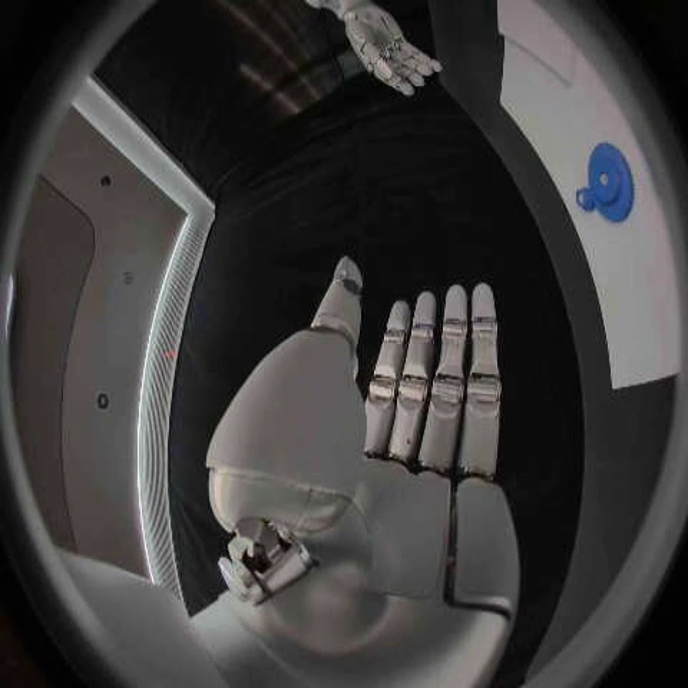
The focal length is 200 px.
Please report the distance between the lens and the spot at pixel (338, 139).
Options: 59.2 inches | 38.0 inches
Answer:
38.0 inches
what is distance of the spot at pixel (240, 237) to the camera
Options: 20.2 inches | 85.6 inches | 41.6 inches | 176.2 inches
Answer:
41.6 inches
Depth to the spot at pixel (205, 327), please.
Options: 19.5 inches | 10.5 inches | 36.1 inches
Answer:
36.1 inches
How much more distant than the spot at pixel (234, 353) is the spot at pixel (255, 221)?
Options: 9.7 inches | 40.4 inches | 25.1 inches | 15.6 inches
Answer:
9.7 inches
What is the depth value of the spot at pixel (222, 195)?
Options: 55.4 inches | 86.5 inches | 134.9 inches
Answer:
55.4 inches
